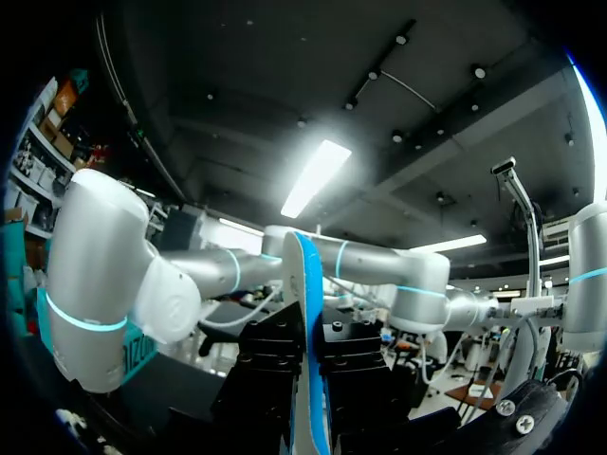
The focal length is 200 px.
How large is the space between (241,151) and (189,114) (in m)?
0.984

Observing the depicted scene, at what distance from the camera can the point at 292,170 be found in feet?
8.935

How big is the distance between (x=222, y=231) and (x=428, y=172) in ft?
14.936

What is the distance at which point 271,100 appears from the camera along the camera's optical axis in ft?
5.732

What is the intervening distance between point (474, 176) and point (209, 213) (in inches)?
208.58

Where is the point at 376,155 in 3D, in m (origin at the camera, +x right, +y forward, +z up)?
(0.776, 2.125, 0.900)

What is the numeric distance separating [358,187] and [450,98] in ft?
5.894

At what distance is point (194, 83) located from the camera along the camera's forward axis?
1538 millimetres

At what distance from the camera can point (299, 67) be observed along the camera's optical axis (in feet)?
4.337

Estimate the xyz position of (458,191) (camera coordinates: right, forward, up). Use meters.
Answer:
(1.979, 2.084, 0.548)

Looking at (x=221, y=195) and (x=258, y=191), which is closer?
(x=258, y=191)

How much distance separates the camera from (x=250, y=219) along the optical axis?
4502 mm

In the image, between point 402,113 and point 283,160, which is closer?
point 402,113

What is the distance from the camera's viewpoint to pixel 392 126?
1676 millimetres

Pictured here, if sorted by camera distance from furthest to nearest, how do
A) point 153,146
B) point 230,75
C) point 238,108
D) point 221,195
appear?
point 221,195, point 153,146, point 238,108, point 230,75

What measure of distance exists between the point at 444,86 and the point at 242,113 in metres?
2.118

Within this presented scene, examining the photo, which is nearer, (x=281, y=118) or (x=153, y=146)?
(x=281, y=118)

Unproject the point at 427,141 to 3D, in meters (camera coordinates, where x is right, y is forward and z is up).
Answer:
(1.111, 1.511, 0.863)

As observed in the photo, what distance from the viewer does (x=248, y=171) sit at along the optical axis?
297.7 centimetres

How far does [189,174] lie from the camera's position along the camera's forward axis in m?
3.388

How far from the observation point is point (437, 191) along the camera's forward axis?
2.258 metres

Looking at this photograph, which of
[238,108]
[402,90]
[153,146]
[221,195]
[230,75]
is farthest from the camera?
[221,195]

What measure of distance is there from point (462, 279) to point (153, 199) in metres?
8.791
